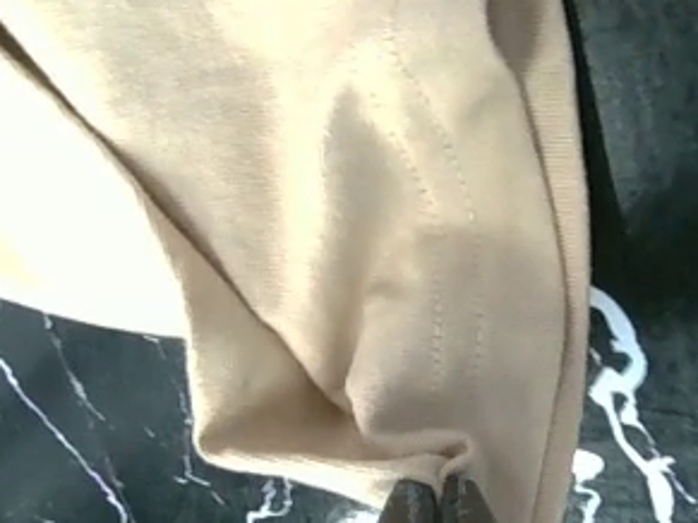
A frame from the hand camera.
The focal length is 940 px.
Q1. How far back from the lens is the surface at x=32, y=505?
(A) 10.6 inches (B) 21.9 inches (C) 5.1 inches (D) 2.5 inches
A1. (A) 10.6 inches

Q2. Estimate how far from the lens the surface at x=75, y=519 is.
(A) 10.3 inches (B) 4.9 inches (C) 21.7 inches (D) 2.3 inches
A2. (A) 10.3 inches

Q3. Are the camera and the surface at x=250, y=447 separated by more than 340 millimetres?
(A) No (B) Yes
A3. (A) No

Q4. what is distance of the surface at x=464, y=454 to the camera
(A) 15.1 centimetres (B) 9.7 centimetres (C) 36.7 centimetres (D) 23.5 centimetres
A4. (A) 15.1 centimetres

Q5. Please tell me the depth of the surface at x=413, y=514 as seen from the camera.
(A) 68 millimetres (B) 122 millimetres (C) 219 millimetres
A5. (B) 122 millimetres

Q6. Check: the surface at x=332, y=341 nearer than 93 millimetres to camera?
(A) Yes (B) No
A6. (B) No

